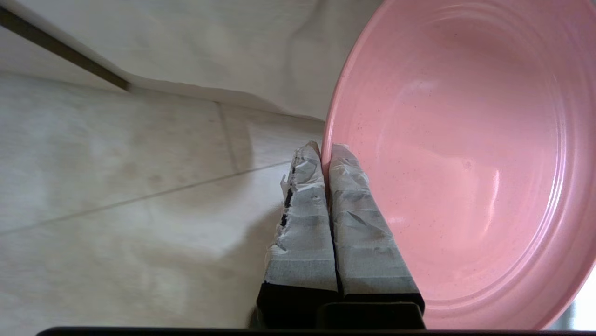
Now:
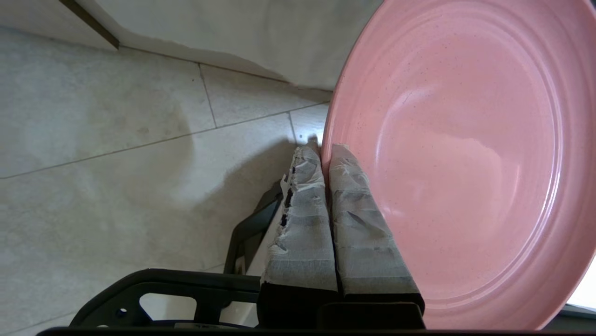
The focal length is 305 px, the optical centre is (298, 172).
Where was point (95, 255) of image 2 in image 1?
[98, 320]
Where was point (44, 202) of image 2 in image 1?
[46, 259]
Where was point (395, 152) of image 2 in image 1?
moved
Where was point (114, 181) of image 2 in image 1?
[122, 236]
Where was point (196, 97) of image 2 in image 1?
[214, 140]
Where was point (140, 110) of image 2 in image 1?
[152, 156]
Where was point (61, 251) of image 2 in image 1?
[61, 315]
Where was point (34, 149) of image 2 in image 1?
[38, 200]
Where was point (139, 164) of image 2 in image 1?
[150, 217]
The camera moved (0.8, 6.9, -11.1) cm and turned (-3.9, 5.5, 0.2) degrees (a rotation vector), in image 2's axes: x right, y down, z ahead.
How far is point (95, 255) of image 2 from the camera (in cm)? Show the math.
Same point in image 1: (98, 320)
Lens distortion: small
Corrected for the turn = (98, 320) rotated by (3.9, -5.5, -0.2) degrees = (61, 305)
Shift in y = 305 - 255 = 50 px
Pixels from centre = 305 - 172 = 133 px
Depth = (focal length * move down - pixels from centre * move ahead) / shift = (305 * 6.9 - 133 * (-11.1)) / 50 = (2104.5 - (-1476.3)) / 50 = 3580.8 / 50 = 71.6 cm
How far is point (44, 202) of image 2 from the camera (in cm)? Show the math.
Same point in image 1: (46, 259)
Lens distortion: small
Corrected for the turn = (46, 259) rotated by (3.9, -5.5, -0.2) degrees = (-2, 245)
Shift in x = -2 - 44 = -46 px
Pixels from centre = -2 - 298 = -300 px
Depth = (focal length * move right - pixels from centre * move ahead) / shift = (305 * 0.8 - (-300) * (-11.1)) / (-46) = (244 - 3330) / (-46) = -3086 / (-46) = 67.1 cm
